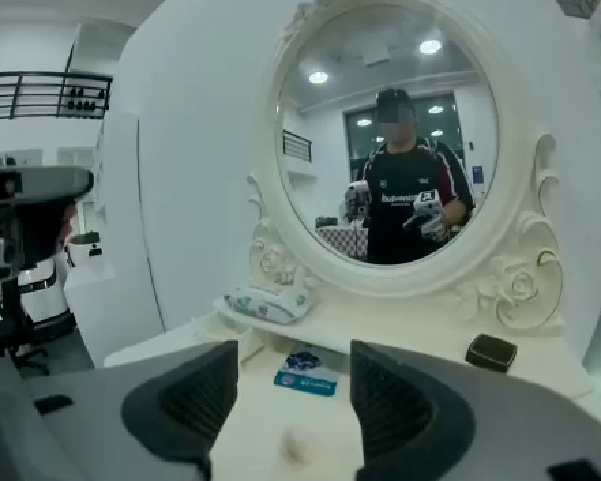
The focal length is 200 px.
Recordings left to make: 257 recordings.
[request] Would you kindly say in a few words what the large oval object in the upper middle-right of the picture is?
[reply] An ornate white-framed mirror
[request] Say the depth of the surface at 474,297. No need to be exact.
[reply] approximately 0.27m
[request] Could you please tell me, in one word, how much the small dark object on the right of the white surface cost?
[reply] Unknown
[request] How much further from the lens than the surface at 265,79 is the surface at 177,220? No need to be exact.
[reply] approximately 0.45m
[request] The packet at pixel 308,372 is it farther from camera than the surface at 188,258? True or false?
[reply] false
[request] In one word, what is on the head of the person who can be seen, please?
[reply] Cap
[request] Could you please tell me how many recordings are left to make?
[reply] 257 recordings
